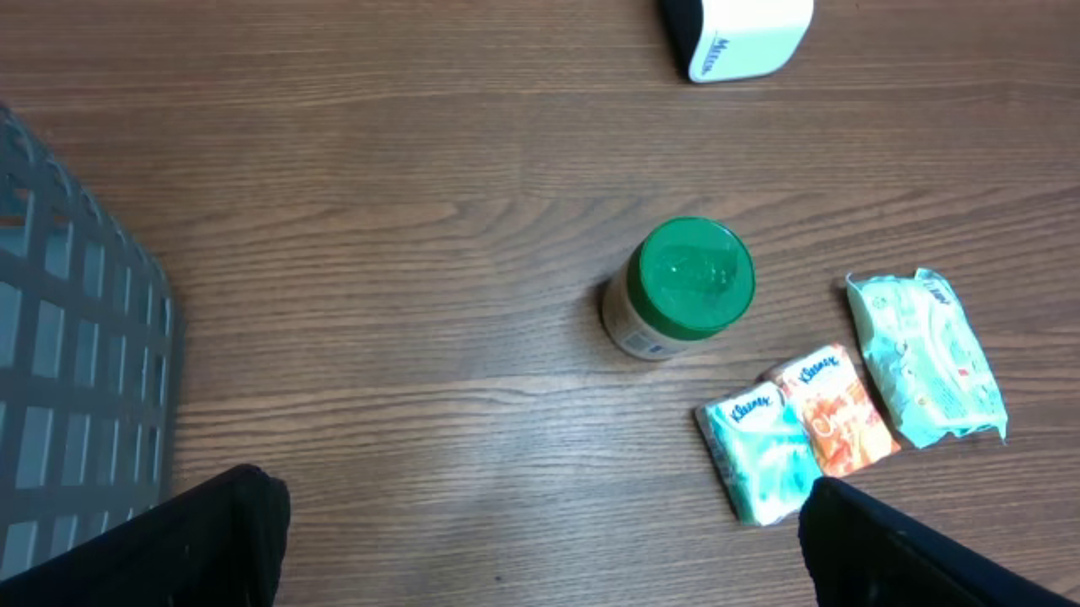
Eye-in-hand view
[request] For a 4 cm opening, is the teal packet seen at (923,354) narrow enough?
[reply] No
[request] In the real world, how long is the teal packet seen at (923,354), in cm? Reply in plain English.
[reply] A ruler laid along the teal packet seen at (923,354) would read about 11.1 cm.
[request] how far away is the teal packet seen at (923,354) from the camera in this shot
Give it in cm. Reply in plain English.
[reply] Judging by eye, the teal packet seen at (923,354) is 36.0 cm from the camera.
